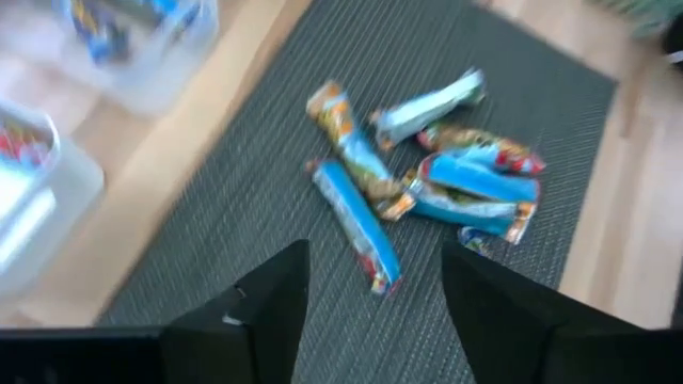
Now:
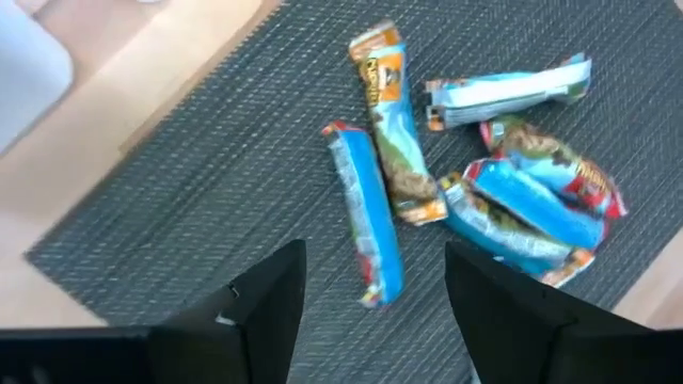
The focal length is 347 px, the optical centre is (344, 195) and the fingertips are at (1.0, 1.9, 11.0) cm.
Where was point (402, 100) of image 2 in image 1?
[356, 132]
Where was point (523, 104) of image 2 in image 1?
[442, 111]
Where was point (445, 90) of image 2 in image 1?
[385, 117]
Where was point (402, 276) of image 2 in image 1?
[399, 265]
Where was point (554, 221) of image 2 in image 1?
[497, 188]
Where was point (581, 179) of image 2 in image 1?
[503, 153]
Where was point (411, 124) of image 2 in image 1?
[368, 146]
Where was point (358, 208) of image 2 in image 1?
[347, 217]
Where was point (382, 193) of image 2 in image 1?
[362, 202]
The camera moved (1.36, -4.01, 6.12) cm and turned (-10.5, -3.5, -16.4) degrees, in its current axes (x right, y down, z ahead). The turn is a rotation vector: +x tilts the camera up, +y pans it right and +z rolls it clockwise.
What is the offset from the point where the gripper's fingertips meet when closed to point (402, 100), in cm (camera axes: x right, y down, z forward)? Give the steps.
In image 1: (356, 132)
Lens distortion: small
Corrected for the turn = (356, 132) rotated by (10.5, 3.5, 16.4) degrees = (406, 73)
Shift in y = 73 − 100 = -27 px
Pixels from centre = 73 − 195 = -122 px
Depth = (focal length × move down − pixels from centre × move ahead) ÷ shift = (347 × (-4.01) − (-122) × 6.12) ÷ (-27) = (-1391.47 − (-746.64)) ÷ (-27) = -644.83 ÷ (-27) = 23.9 cm
Right of the camera = (x − centre x) × depth ÷ focal length = (402 − 344) × 23.9 ÷ 347 = 4.0 cm
Down from the camera = (y − centre y) × depth ÷ focal length = (100 − 195) × 23.9 ÷ 347 = -6.5 cm
From the fingertips = (right, down, depth) − fingertips = (4.0, -6.5, 23.9) − (1.0, 1.9, 11.0) = (3.0, -8.4, 12.9) cm
Between the fingers? no
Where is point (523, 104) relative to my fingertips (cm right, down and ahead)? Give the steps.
In image 1: (442, 111)
Lens distortion: small
Corrected for the turn = (442, 111) rotated by (10.5, 3.5, 16.4) degrees = (502, 76)
Shift in y = 76 − 104 = -28 px
Pixels from centre = 76 − 195 = -119 px
Depth = (focal length × move down − pixels from centre × move ahead) ÷ shift = (347 × (-4.01) − (-119) × 6.12) ÷ (-28) = (-1391.47 − (-728.28)) ÷ (-28) = -663.19 ÷ (-28) = 23.7 cm
Right of the camera ≈ 12.4 cm
Down from the camera ≈ -6.3 cm
From the fingertips = (right, down, depth) − fingertips = (12.4, -6.3, 23.7) − (1.0, 1.9, 11.0) = (11.4, -8.2, 12.7) cm
Between the fingers? no
